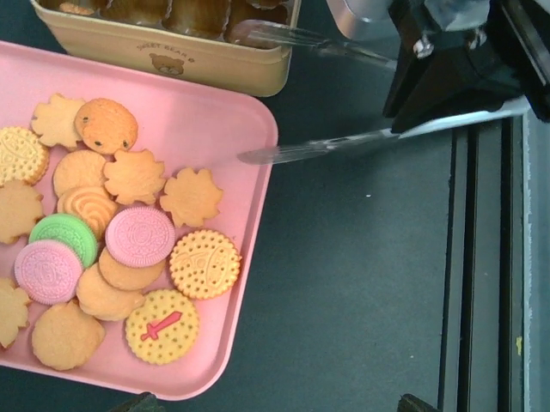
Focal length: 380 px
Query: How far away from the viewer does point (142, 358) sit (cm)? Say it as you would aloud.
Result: Twenty-four centimetres
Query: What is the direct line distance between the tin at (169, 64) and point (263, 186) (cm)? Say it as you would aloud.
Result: Twelve centimetres
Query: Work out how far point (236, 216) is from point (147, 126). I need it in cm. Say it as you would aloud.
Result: Ten centimetres
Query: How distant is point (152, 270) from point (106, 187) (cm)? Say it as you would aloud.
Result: Seven centimetres
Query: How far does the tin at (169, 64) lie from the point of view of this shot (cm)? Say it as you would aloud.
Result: Twenty-eight centimetres
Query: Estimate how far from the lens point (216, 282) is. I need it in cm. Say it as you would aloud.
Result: Twenty-five centimetres
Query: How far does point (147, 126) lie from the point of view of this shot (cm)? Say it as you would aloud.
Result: Twenty-nine centimetres
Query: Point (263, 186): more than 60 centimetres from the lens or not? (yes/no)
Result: No
